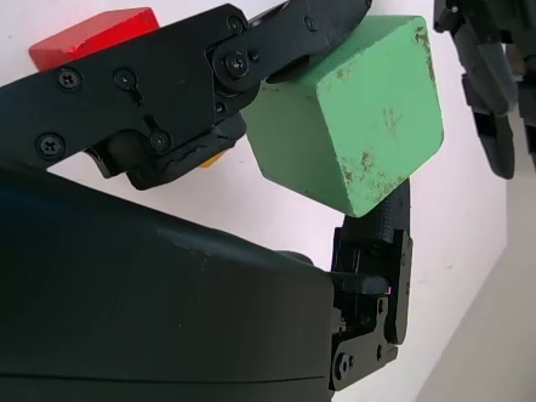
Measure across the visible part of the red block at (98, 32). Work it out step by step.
Real size ≈ 6.3 cm
Edge pixels: (31, 57), (153, 12)
Size in the image = √((153 − 31)² + (57 − 12)²) = 130 px
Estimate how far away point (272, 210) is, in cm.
39.2
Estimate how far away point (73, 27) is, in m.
0.243
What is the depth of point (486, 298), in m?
1.131
